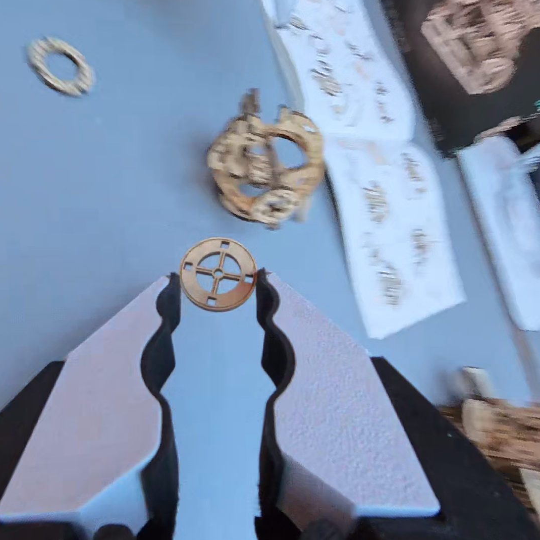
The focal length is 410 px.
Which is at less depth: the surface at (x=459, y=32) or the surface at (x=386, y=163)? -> the surface at (x=386, y=163)
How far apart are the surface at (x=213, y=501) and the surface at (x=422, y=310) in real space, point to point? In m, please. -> 0.225 m
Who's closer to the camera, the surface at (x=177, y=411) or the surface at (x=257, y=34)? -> the surface at (x=177, y=411)
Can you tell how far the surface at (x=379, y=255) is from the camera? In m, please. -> 0.304 m
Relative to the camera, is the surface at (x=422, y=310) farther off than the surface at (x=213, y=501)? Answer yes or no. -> yes
